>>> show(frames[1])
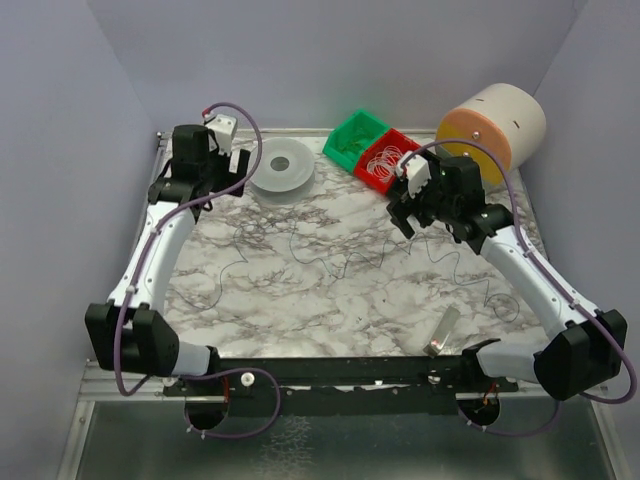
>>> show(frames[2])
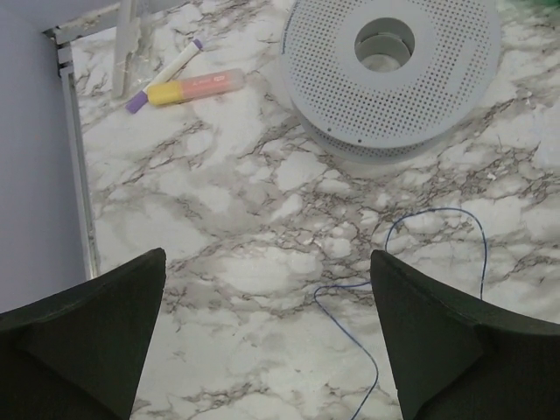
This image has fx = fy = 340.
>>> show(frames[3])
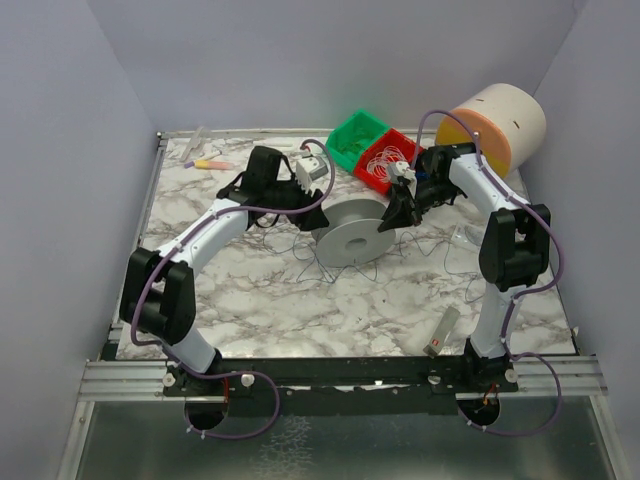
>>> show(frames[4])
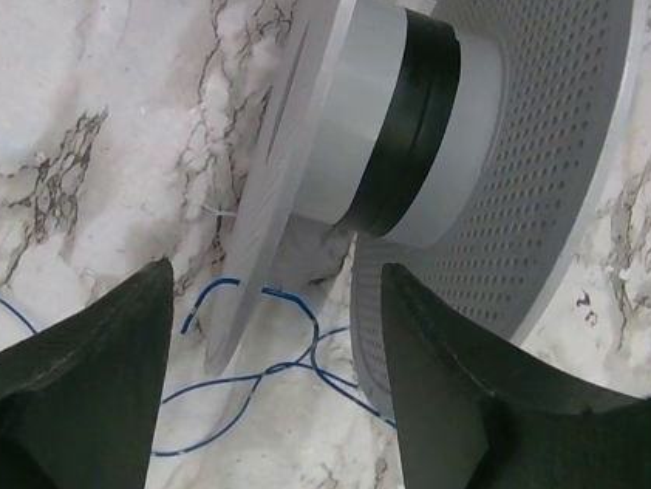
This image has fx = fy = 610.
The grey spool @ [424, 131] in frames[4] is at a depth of 18 cm.
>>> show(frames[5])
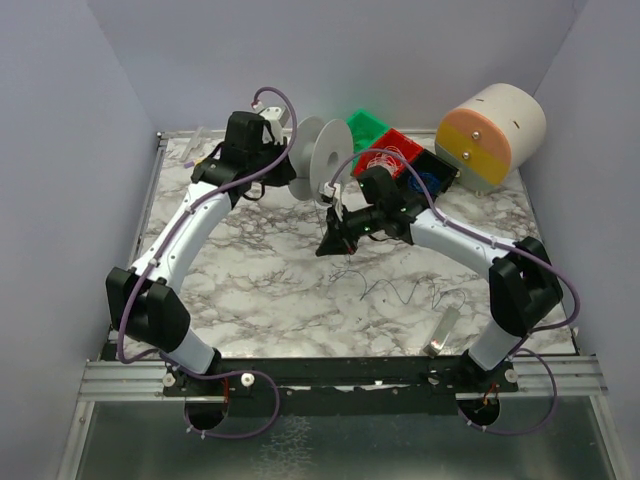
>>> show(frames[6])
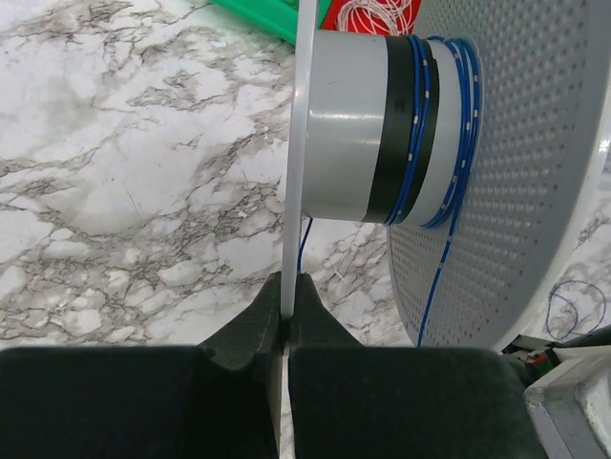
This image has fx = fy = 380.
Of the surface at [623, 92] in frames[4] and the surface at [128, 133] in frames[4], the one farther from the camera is the surface at [128, 133] in frames[4].
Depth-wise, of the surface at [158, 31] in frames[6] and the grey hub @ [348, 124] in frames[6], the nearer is the grey hub @ [348, 124] in frames[6].
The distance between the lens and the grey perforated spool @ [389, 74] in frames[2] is 31 cm.
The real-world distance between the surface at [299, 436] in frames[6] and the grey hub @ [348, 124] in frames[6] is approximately 11 cm.
